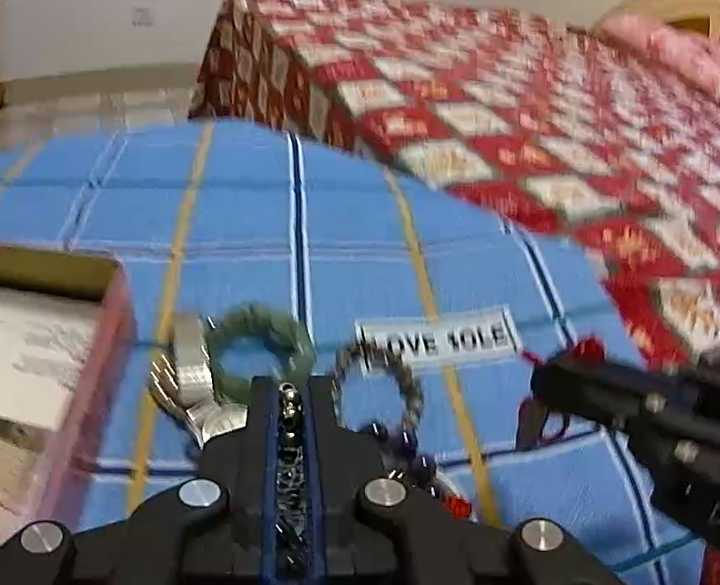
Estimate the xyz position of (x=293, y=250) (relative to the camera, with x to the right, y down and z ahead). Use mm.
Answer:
(-42, -27, 328)

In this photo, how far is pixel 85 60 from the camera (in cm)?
179.6

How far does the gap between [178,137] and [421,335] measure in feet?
0.917

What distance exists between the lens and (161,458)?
20.9 centimetres

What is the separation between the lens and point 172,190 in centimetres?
35.3

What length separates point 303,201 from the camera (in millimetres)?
368

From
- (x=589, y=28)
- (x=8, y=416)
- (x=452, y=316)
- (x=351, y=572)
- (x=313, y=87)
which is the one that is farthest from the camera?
(x=589, y=28)

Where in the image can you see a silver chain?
(291, 485)

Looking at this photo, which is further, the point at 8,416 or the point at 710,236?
the point at 710,236

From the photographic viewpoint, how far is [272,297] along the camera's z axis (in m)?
0.298

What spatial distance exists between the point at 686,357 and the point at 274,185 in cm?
34.4

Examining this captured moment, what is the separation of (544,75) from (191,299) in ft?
2.998

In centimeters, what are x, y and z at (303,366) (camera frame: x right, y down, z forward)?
(-2.6, 3.5, 24.3)

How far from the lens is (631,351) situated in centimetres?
28.9

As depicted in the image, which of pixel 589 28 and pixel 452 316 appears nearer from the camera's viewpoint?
pixel 452 316

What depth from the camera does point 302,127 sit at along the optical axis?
0.801 metres

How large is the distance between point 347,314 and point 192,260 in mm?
103

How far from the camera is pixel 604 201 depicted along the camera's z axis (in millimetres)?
471
